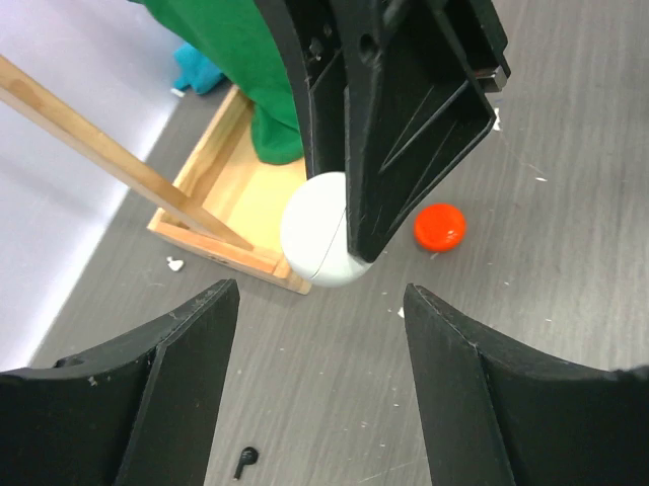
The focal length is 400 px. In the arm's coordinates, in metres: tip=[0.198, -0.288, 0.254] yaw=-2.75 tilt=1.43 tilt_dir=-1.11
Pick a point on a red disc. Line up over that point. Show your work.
Red disc: at (440, 225)
Where the gripper would land: (439, 395)
Gap right in the image ≈ 0.027 m
Gap up in the image ≈ 0.148 m
Image right, in the arm's axes = (cos(yaw), sin(yaw)) = (cos(-2.75), sin(-2.75)) = (-0.924, -0.382)
Image up, in the arm's axes = (-sin(yaw), cos(yaw)) = (0.382, -0.924)
Move = gap right × image right + gap up × image up = 0.027 × (-0.924, -0.382) + 0.148 × (0.382, -0.924) = (0.032, -0.147) m
Target = tip + move = (0.198, -0.288) + (0.032, -0.147) = (0.230, -0.435) m
Distance to move = √(0.032² + (-0.147)²) = 0.150 m
Lined up to begin with (within 0.02 m)? 0.150 ≥ 0.02, so no
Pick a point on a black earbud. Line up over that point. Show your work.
Black earbud: at (248, 458)
Where the gripper would land: (439, 395)
Gap right in the image ≈ -0.178 m
Gap up in the image ≈ -0.046 m
Image right, in the arm's axes = (cos(yaw), sin(yaw)) = (cos(-2.75), sin(-2.75)) = (-0.924, -0.382)
Image up, in the arm's axes = (-sin(yaw), cos(yaw)) = (0.382, -0.924)
Move = gap right × image right + gap up × image up = -0.178 × (-0.924, -0.382) + (-0.046) × (0.382, -0.924) = (0.147, 0.111) m
Target = tip + move = (0.198, -0.288) + (0.147, 0.111) = (0.345, -0.177) m
Distance to move = √(0.147² + 0.111²) = 0.184 m
Lined up to begin with (within 0.02 m)? 0.184 ≥ 0.02, so no
